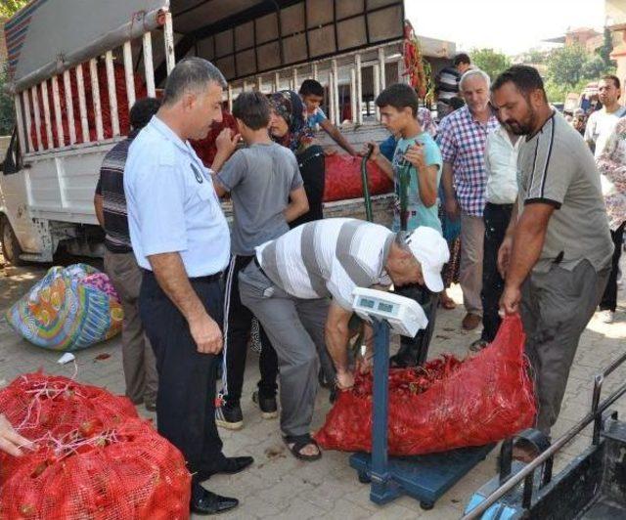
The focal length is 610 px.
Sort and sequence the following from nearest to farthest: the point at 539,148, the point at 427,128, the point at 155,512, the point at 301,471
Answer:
the point at 155,512 < the point at 539,148 < the point at 301,471 < the point at 427,128

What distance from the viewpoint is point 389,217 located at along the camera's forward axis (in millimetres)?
4836

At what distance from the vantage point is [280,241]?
2916mm

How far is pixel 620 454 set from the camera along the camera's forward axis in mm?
1899

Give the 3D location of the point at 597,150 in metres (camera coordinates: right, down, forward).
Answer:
(2.42, -0.94, 5.16)

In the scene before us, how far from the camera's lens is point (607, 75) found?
5.74m

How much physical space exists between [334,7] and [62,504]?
224 inches

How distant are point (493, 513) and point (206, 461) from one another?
153 cm

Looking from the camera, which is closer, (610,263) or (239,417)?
(610,263)

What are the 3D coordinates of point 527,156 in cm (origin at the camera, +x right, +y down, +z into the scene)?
(96, -46, 270)

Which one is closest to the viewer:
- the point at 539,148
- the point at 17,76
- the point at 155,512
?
the point at 155,512

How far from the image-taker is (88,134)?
5609 mm

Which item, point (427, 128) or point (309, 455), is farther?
point (427, 128)

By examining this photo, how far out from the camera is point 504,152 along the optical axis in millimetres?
4105

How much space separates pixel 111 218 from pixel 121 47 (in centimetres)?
256

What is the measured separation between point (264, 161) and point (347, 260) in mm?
962

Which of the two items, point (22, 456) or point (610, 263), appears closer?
point (22, 456)

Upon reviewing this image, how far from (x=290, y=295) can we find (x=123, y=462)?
1225mm

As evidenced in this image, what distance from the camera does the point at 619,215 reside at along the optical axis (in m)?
4.92

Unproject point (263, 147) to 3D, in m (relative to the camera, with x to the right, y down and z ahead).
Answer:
(-0.27, -0.61, 3.30)

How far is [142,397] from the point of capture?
13.0 feet

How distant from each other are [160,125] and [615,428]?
194 centimetres

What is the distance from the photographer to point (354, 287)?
99.0 inches
